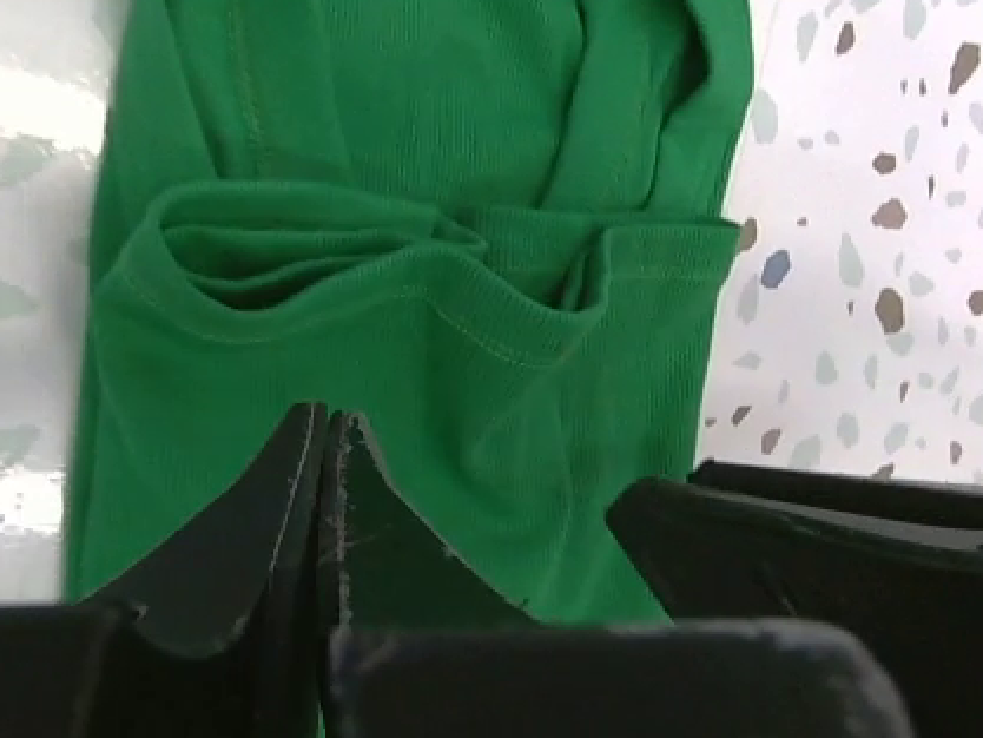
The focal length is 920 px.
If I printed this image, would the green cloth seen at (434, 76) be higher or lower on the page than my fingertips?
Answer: higher
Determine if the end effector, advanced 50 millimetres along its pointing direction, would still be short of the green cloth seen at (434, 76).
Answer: yes
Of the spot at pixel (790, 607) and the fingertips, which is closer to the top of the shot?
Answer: the fingertips
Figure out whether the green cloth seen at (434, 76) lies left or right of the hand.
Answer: right
